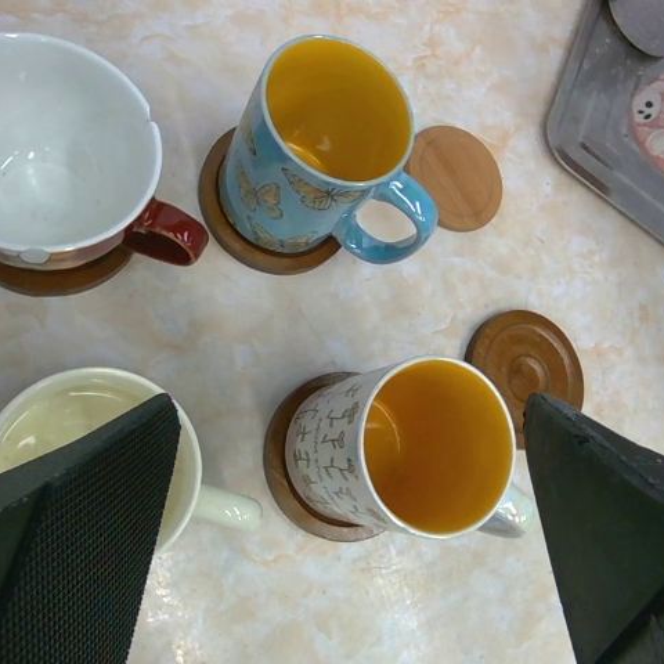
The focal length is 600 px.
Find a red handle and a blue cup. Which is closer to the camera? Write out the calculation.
Red handle: pixel (166, 235), depth ≈ 30.3 cm
Blue cup: pixel (321, 144), depth ≈ 37.1 cm
Depths: 30.3 < 37.1
Closer: red handle
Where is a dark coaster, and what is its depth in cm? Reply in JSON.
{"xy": [317, 524], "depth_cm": 37.4}
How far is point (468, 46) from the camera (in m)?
0.525
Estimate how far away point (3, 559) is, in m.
0.074
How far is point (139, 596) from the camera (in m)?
0.120
